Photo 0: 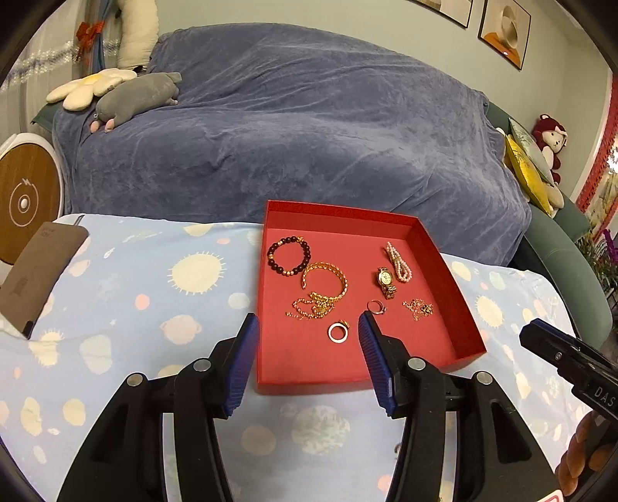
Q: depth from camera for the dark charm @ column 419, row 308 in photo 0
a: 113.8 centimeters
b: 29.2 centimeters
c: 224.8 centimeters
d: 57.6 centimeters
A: b: 29.2 centimeters
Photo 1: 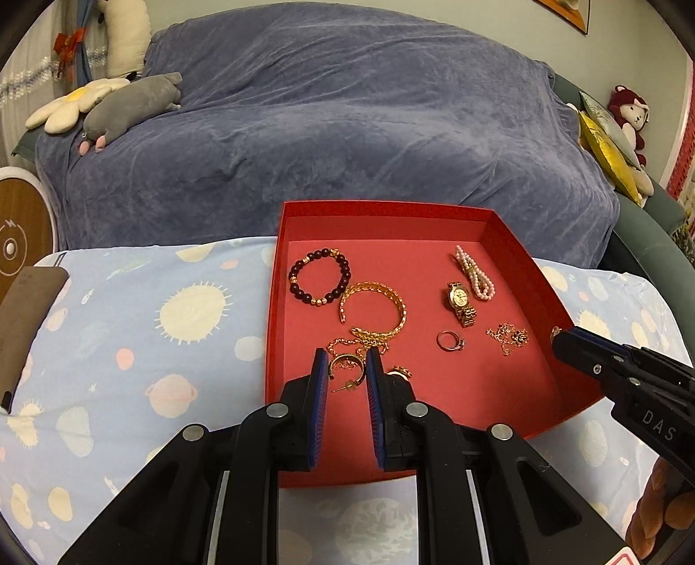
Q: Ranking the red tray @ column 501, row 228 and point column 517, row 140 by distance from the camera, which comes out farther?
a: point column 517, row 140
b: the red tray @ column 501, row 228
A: a: point column 517, row 140
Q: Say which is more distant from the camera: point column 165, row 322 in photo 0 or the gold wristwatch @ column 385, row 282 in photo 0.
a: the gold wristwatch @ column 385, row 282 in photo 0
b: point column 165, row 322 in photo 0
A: a: the gold wristwatch @ column 385, row 282 in photo 0
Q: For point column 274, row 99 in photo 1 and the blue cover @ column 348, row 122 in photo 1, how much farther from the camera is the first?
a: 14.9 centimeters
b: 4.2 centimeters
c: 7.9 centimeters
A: a: 14.9 centimeters
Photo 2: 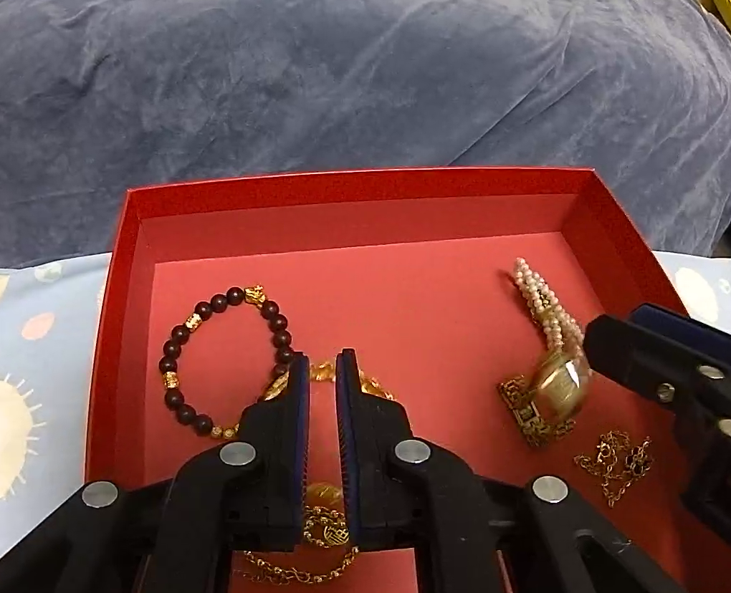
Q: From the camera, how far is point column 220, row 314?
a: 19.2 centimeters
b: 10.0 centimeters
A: a: 19.2 centimeters
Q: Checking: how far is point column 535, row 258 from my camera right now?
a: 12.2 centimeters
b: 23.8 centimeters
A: b: 23.8 centimeters
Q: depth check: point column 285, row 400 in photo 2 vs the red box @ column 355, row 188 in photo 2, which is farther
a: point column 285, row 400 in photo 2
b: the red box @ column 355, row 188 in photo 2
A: b: the red box @ column 355, row 188 in photo 2
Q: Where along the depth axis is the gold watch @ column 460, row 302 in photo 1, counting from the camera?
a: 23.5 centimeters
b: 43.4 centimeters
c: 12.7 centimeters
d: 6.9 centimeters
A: a: 23.5 centimeters
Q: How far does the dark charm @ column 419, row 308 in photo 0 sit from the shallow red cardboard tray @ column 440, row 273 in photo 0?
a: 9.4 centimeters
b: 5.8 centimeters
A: b: 5.8 centimeters
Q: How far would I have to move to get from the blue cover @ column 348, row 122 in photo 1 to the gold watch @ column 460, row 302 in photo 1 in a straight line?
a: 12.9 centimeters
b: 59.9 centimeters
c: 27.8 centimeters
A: b: 59.9 centimeters
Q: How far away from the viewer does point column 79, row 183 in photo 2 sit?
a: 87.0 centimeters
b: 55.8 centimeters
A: b: 55.8 centimeters
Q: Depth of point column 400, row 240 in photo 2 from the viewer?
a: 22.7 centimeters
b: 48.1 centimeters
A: a: 22.7 centimeters
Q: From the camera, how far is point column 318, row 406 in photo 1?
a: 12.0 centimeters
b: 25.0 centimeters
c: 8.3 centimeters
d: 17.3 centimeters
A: c: 8.3 centimeters
